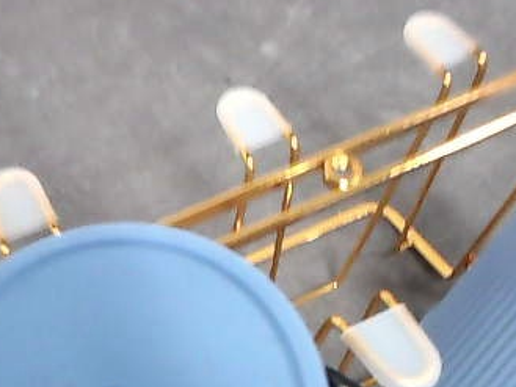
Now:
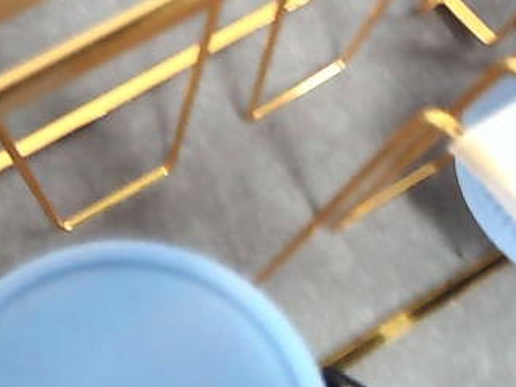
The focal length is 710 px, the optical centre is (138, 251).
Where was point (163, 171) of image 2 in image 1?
hidden
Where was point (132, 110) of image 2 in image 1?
hidden
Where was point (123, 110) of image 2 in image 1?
hidden
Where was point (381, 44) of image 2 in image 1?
[360, 280]
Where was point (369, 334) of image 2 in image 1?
out of view
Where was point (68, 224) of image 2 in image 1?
out of view
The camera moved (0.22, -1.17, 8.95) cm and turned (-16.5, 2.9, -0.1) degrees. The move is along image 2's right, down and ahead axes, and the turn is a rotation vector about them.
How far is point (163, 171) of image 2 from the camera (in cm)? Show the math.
In image 1: hidden, so can't triangulate
Depth by eye ~ 26.5 cm
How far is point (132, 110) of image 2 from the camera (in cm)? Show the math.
In image 1: hidden, so can't triangulate
Depth by eye ~ 27.3 cm
